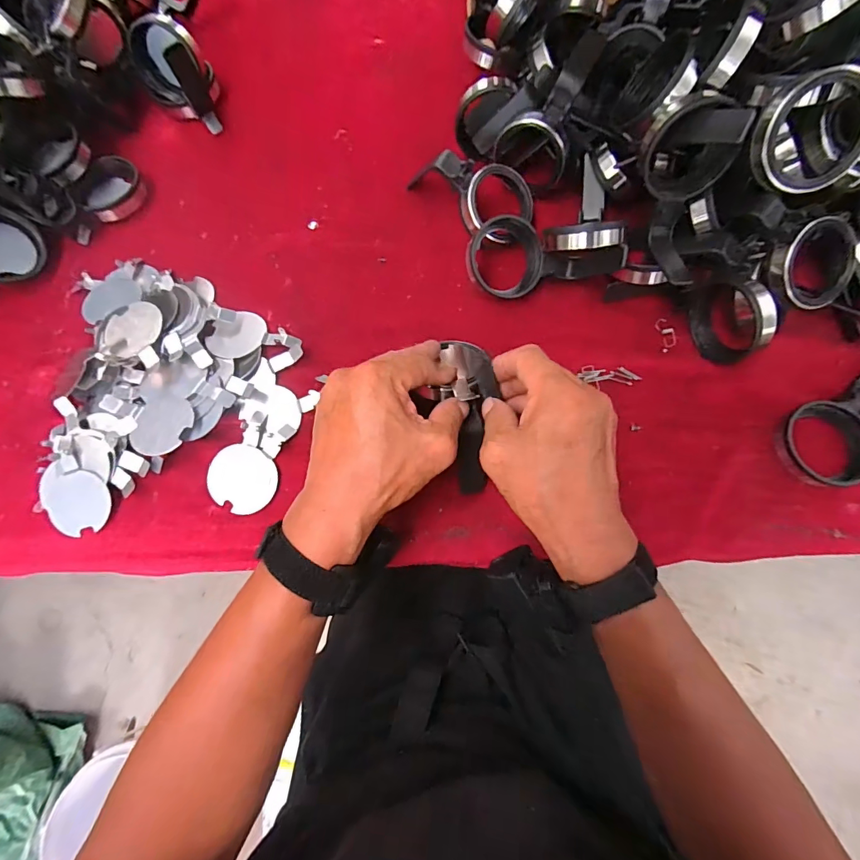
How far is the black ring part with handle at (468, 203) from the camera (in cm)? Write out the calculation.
Opposite edges: (437, 154), (532, 223)
True span ~ 11.2 cm
Span in pixels = sqrt((532 - 437)**2 + (223 - 154)**2) = 117 px
Focal length ~ 440 px
Depth = focal length * true span / span in pixels = 440 * 11.2 / 117 = 42.1 cm
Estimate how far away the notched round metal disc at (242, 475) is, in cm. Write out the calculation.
Opposite edges: (206, 479), (279, 479)
True span ~ 6.3 cm
Span in pixels = 279 - 206 = 73 px
Depth = focal length * true span / span in pixels = 440 * 6.3 / 73 = 38.0 cm
